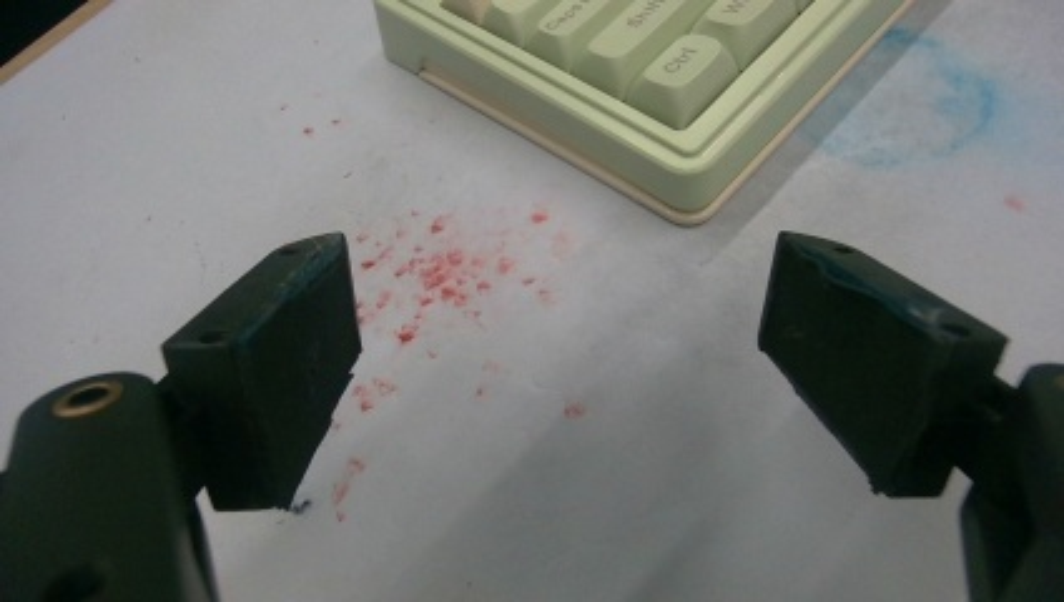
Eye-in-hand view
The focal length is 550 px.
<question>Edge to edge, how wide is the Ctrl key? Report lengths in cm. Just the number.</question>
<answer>1.6</answer>
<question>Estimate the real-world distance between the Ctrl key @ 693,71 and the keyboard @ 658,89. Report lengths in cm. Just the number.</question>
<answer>0.9</answer>
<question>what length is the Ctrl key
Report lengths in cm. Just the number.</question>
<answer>2.3</answer>
